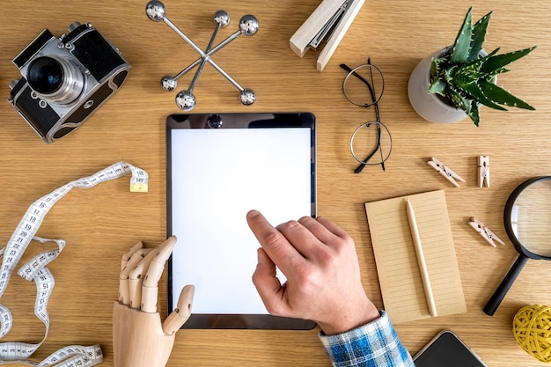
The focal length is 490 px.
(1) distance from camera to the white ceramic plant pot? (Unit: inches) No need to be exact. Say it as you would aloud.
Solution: twenty-one inches
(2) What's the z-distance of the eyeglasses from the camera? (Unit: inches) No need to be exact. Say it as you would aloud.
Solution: twenty-two inches
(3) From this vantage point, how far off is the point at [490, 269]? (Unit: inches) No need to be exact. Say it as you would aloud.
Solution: twenty-two inches
